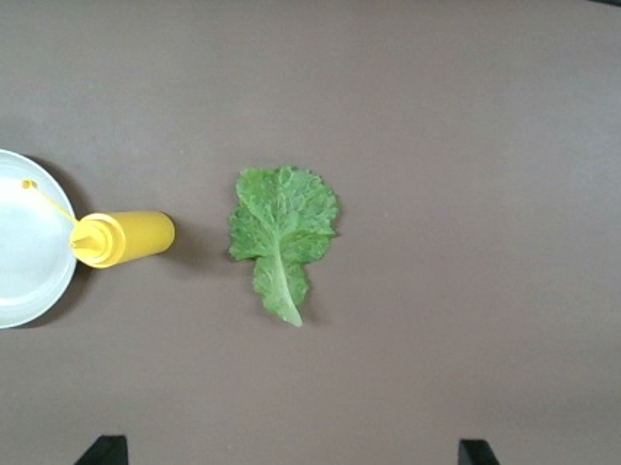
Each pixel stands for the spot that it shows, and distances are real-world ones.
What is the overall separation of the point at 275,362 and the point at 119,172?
27.2 centimetres

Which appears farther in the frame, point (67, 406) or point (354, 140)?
point (67, 406)

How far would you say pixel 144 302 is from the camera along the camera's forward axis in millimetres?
638

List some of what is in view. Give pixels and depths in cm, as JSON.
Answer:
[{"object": "green lettuce leaf", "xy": [285, 228], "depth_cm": 59.8}]

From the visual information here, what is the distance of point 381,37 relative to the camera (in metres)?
0.597

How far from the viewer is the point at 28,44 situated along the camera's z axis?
2.084 feet

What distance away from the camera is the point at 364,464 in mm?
621

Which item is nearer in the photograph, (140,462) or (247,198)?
(247,198)

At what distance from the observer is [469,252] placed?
600 mm

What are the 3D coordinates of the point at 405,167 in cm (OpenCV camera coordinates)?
(10.1, -6.9, 60.2)

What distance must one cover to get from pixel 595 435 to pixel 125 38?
2.205ft

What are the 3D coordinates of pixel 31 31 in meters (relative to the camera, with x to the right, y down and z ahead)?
(-0.306, -0.221, 0.634)

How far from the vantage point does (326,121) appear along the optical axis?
0.608 m

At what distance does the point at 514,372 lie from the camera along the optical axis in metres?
0.600

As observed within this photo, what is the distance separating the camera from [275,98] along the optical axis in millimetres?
612

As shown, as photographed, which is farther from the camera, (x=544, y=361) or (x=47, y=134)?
(x=47, y=134)

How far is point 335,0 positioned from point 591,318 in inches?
17.22

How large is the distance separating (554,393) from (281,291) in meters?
0.318
